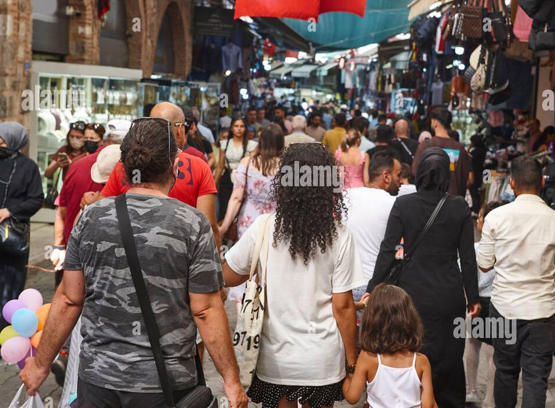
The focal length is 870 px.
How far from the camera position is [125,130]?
6.27 m

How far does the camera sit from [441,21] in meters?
13.8

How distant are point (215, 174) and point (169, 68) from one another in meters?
14.5

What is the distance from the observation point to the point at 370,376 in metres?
4.02

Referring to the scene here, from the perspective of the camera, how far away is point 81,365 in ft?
11.3

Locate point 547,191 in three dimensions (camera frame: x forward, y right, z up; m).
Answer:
(7.42, 2.32, 0.11)

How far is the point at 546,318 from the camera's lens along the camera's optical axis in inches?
207

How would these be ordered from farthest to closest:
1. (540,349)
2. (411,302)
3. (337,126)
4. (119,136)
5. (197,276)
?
1. (337,126)
2. (119,136)
3. (540,349)
4. (411,302)
5. (197,276)

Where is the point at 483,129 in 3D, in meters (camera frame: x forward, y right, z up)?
(16.54, 3.94, 1.43)

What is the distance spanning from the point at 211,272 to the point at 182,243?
173 mm

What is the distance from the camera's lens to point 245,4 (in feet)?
26.1

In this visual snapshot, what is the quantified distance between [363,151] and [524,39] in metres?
2.84

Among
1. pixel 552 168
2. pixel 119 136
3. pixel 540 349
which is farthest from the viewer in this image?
pixel 552 168

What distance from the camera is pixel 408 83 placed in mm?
23285

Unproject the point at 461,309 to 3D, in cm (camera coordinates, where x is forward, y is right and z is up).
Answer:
(530, 112, -64)

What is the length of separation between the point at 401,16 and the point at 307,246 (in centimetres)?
1515

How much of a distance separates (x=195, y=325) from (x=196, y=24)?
2023 centimetres

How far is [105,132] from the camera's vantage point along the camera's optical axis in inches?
403

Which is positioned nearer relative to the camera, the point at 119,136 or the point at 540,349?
the point at 540,349

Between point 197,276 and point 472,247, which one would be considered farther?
point 472,247

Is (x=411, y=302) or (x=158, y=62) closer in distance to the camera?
(x=411, y=302)

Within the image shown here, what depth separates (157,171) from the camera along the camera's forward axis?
138 inches

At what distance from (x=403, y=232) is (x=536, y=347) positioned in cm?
107
